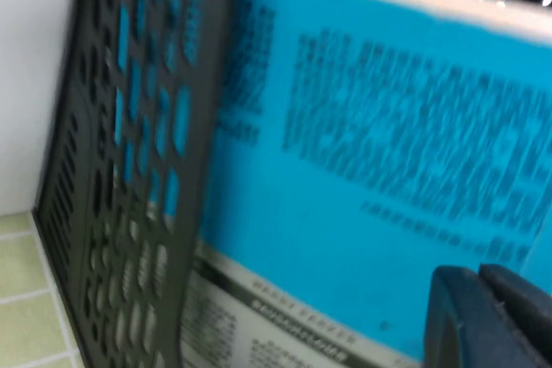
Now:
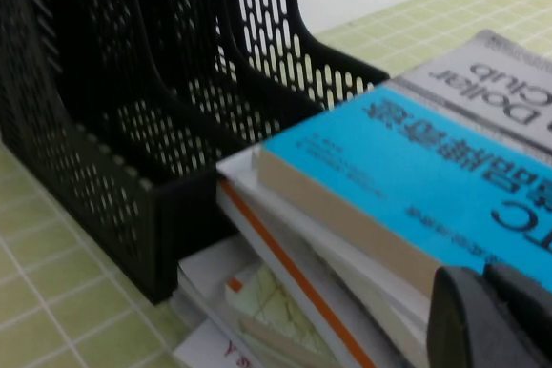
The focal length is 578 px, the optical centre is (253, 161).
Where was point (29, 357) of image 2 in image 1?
out of view
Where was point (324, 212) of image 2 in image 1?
out of view
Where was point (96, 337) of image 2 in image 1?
out of view
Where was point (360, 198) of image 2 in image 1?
out of view
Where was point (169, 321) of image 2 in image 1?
out of view
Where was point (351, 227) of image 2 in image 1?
out of view
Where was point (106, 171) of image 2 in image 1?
out of view
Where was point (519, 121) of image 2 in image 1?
out of view
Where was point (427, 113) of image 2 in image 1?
out of view
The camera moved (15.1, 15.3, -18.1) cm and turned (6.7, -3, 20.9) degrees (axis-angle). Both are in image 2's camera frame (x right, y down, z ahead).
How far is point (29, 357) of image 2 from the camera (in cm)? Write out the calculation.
Same point in image 1: out of view, so can't triangulate
Depth by eye ≈ 37.9 cm
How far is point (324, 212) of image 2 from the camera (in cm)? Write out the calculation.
Same point in image 1: out of view, so can't triangulate
Depth by eye ≈ 29.6 cm
